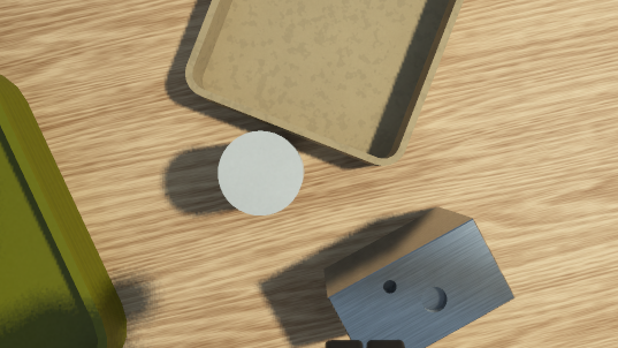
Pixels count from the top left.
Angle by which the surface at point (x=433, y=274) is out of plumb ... 90 degrees
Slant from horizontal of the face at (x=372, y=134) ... 0 degrees
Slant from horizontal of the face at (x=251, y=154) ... 0 degrees
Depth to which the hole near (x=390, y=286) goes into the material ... 7 millimeters
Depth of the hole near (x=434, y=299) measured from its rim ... 4 millimeters
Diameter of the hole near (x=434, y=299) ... 10 millimeters
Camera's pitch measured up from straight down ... 1 degree
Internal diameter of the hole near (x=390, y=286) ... 5 millimeters
